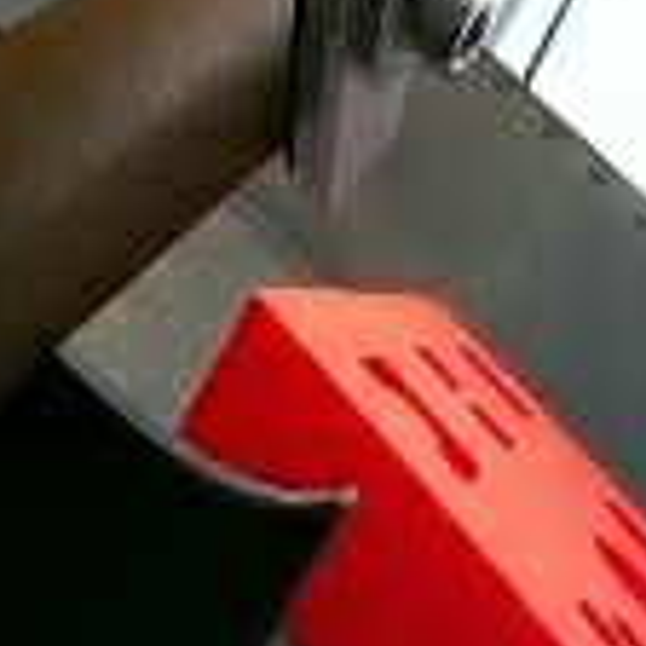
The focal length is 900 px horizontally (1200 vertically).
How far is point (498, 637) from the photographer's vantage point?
23.5 centimetres

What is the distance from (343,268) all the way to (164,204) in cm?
43.4

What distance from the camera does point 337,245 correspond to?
1.826ft

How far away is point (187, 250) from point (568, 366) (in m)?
0.229

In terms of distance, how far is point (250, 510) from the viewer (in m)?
0.118

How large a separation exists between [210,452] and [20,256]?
0.516ft

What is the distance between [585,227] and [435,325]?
0.168 metres

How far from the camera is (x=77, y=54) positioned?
0.115 metres

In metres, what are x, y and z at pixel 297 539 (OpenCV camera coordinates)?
(-0.004, 0.020, 0.117)

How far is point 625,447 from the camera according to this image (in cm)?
51.5

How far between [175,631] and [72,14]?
0.213ft

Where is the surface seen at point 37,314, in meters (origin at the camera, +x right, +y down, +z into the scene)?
(-0.036, -0.001, 0.111)

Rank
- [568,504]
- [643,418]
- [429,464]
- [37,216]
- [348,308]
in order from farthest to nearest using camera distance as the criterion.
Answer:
1. [643,418]
2. [568,504]
3. [348,308]
4. [429,464]
5. [37,216]

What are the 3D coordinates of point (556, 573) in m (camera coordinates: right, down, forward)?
(0.065, 0.053, 0.270)

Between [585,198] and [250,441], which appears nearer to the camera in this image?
[250,441]

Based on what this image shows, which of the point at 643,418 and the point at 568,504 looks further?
the point at 643,418

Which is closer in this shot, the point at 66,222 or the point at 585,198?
the point at 66,222

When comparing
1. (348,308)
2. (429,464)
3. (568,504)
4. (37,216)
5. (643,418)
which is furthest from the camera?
(643,418)

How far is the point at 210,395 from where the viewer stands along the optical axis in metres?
0.260

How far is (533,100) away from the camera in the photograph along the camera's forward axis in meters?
0.549

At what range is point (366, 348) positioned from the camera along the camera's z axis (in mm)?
295

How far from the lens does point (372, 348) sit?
0.985 feet

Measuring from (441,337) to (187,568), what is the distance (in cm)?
29.0
